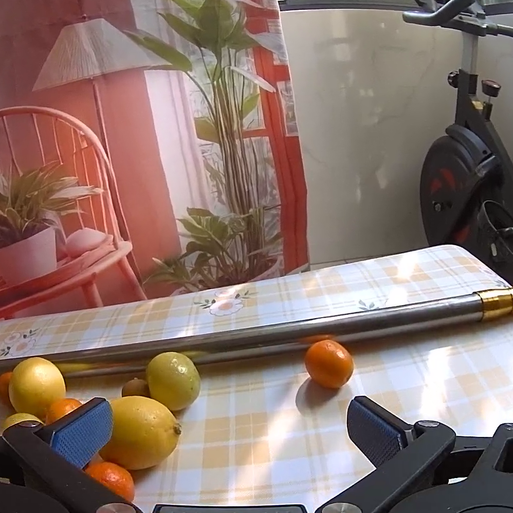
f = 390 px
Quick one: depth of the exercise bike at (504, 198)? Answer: 77.1 cm
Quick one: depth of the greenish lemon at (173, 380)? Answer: 29.3 cm
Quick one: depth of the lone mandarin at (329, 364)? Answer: 29.1 cm
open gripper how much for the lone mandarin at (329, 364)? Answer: 4.2 cm
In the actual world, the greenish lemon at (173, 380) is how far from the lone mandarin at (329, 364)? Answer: 12.2 cm
